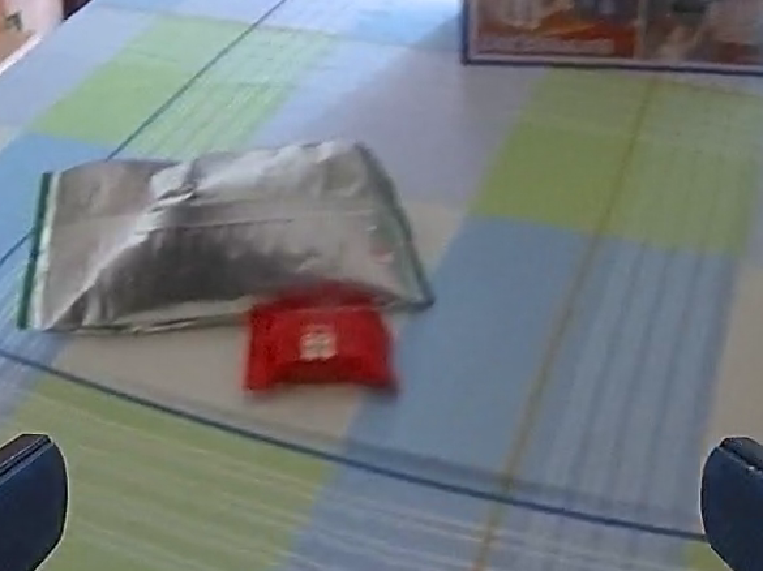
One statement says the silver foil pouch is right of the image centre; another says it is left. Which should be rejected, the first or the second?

the first

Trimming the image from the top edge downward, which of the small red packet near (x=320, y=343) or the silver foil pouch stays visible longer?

the small red packet

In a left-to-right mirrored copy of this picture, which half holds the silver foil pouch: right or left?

right

